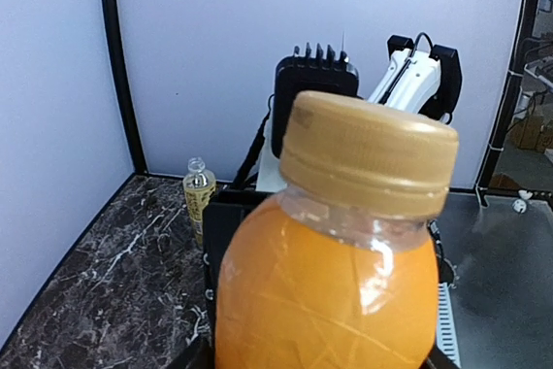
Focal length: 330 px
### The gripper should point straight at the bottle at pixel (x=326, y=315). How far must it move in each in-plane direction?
0.1 in to the right / 1.5 in up

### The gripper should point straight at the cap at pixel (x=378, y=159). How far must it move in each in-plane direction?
0.5 in to the right / 2.6 in up

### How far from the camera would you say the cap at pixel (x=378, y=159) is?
Approx. 2.3 in

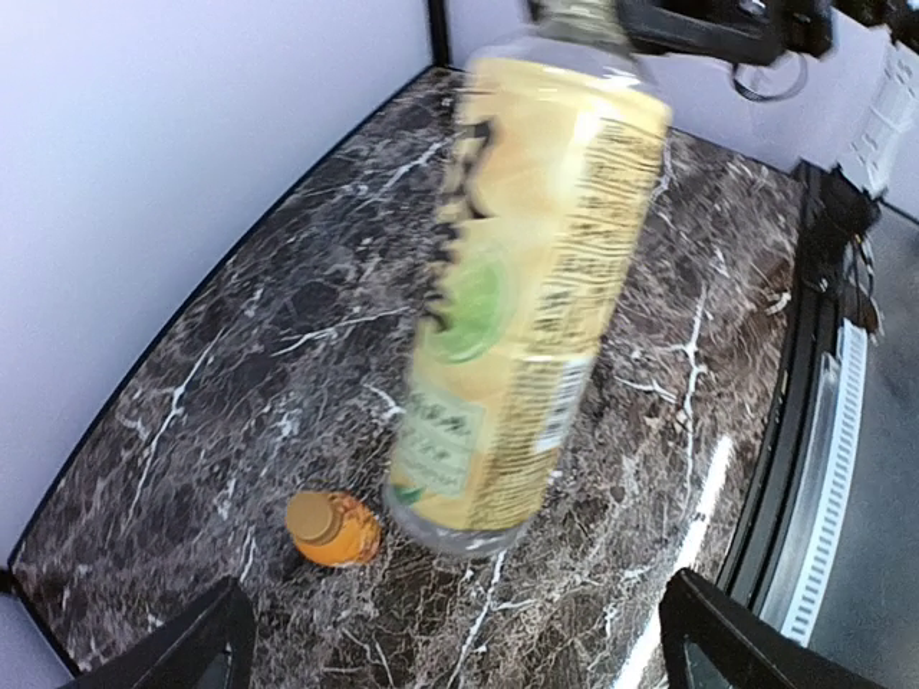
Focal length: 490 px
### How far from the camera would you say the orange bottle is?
Approx. 13.5 in

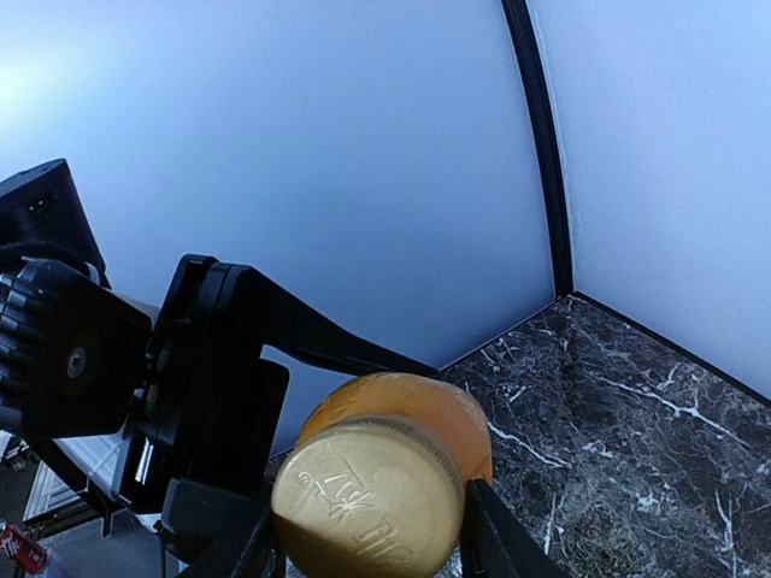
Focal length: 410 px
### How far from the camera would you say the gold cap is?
Approx. 2.9 in

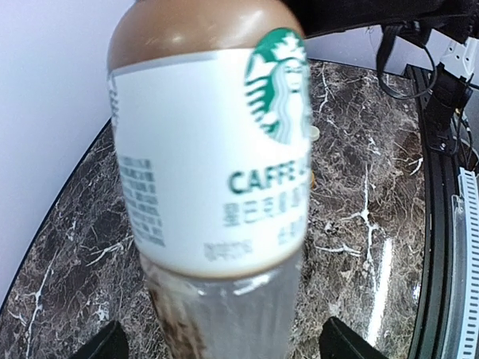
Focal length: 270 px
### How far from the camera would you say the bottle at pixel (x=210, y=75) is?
Approx. 1.9 in

